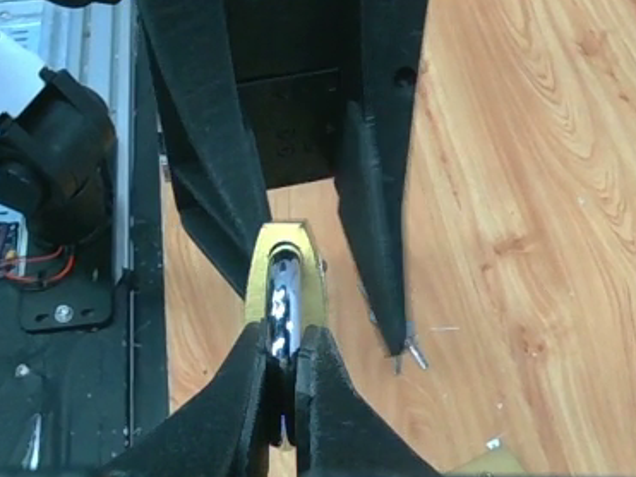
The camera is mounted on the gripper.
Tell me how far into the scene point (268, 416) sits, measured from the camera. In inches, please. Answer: 3.8
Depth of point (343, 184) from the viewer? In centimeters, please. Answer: 25.1
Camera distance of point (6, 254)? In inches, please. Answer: 23.3
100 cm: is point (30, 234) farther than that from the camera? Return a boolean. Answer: False
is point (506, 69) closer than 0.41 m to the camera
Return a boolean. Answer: False
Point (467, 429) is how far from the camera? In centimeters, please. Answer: 51.9
